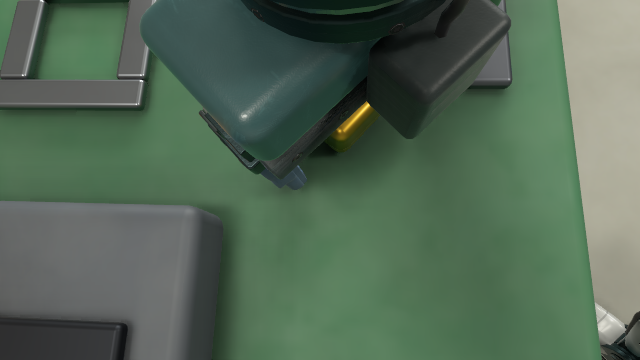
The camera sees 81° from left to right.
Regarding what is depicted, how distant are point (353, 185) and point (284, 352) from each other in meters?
0.10

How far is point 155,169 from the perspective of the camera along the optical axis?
23.1cm

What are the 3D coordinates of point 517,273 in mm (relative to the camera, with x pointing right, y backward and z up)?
(107, -203, -51)

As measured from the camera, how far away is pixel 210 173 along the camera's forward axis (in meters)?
0.23

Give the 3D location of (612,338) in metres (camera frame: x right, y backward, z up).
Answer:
(0.679, -0.874, -0.368)

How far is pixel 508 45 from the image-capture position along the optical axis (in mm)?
224

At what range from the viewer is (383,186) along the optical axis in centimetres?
21.9

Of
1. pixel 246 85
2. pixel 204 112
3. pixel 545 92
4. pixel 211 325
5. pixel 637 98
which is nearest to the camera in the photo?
pixel 246 85

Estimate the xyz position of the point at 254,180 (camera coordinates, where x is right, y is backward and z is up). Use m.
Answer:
(-0.039, -0.225, 0.000)

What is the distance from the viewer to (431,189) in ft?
0.71

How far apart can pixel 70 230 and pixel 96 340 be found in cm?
5.4

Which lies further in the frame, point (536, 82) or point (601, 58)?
point (601, 58)

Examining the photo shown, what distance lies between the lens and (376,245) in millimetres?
212

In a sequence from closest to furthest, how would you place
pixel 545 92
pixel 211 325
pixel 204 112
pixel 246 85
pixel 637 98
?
1. pixel 246 85
2. pixel 204 112
3. pixel 211 325
4. pixel 545 92
5. pixel 637 98

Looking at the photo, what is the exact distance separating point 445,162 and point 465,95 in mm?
45

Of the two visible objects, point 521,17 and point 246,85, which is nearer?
point 246,85

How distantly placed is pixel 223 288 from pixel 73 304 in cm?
7.1

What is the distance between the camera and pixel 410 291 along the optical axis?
0.672 ft

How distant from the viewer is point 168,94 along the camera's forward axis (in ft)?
0.80

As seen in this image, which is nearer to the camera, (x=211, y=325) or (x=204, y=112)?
(x=204, y=112)

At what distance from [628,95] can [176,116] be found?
132.3cm

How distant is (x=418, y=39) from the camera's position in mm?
94

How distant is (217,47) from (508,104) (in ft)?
0.63
